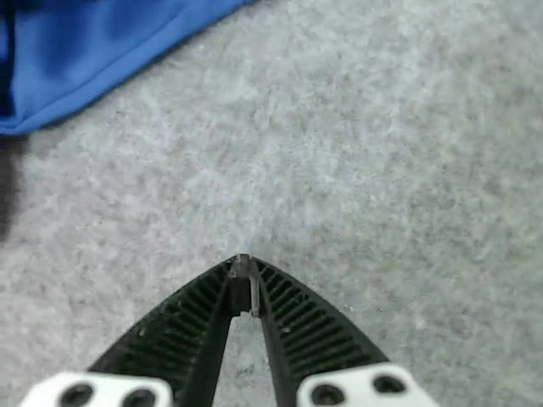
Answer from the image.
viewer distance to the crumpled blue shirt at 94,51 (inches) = 5.2
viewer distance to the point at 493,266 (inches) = 5.3
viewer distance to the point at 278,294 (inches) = 4.4
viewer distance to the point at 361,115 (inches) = 5.3
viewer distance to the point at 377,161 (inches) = 5.3
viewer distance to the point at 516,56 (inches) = 5.2
